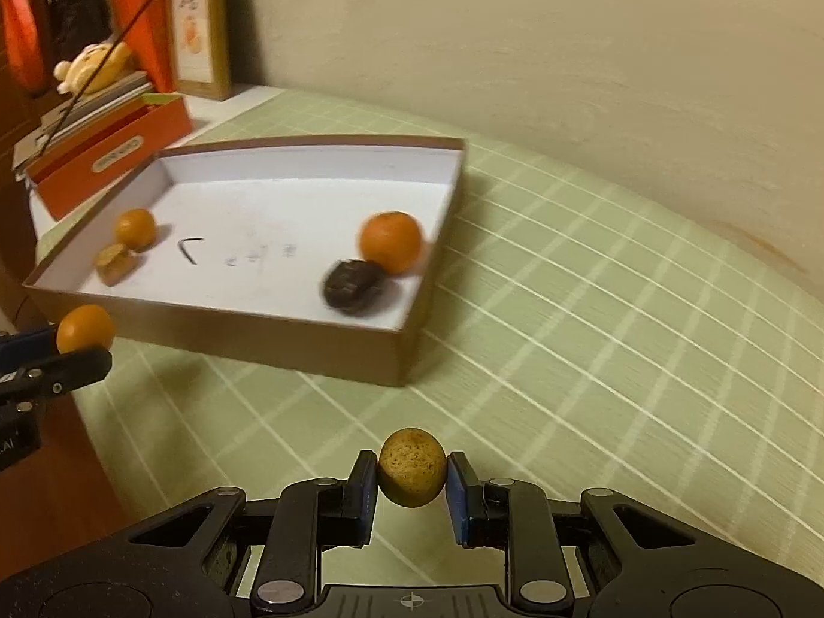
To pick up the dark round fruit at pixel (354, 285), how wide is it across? 3.4 centimetres.
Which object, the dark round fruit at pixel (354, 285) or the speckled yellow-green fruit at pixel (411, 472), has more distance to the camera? The dark round fruit.
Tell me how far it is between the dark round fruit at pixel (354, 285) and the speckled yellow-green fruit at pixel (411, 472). 14.9 centimetres.
